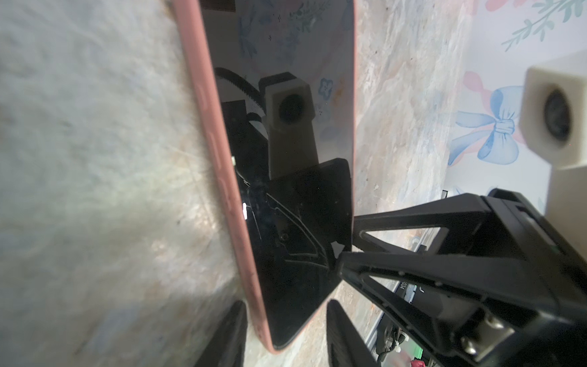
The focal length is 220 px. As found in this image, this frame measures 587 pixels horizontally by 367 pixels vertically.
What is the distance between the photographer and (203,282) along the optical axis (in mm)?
79

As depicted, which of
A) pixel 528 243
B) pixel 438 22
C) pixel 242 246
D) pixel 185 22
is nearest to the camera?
pixel 185 22

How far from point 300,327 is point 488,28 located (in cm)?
58.4

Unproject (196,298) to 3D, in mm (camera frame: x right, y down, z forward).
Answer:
(-35, 38, 78)

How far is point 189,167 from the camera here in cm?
6.7

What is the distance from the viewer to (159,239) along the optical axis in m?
0.065

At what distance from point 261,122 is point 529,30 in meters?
0.575

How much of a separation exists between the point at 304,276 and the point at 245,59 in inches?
3.63

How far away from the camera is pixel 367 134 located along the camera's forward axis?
15.8 cm

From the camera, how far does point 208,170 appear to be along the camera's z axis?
0.072m

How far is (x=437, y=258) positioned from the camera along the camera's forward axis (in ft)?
0.359

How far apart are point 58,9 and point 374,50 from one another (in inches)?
5.76

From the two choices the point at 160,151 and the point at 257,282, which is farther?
the point at 257,282

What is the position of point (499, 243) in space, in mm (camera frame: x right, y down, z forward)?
(105, 29, 119)

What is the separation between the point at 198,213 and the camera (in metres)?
0.073

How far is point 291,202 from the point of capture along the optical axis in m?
0.093

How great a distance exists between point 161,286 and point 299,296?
0.217ft

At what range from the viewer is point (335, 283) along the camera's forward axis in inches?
5.48

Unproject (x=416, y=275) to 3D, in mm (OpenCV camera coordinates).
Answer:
(59, 42, 111)

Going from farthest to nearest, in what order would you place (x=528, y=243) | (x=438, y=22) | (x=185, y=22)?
(x=438, y=22) → (x=528, y=243) → (x=185, y=22)

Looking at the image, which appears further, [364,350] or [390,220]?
[390,220]

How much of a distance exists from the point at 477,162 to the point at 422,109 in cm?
36.6

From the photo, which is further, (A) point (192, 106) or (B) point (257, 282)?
(B) point (257, 282)
